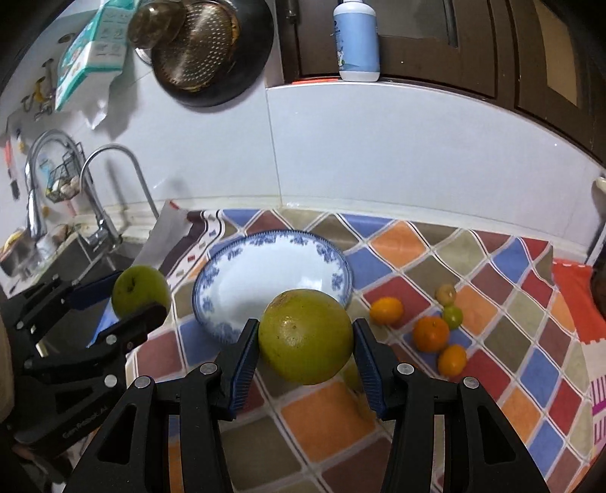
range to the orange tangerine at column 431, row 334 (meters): 0.21
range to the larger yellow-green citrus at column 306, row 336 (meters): 0.09
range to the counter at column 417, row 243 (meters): 0.33
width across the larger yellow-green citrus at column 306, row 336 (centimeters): 5
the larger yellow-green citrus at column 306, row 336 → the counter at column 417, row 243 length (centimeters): 30
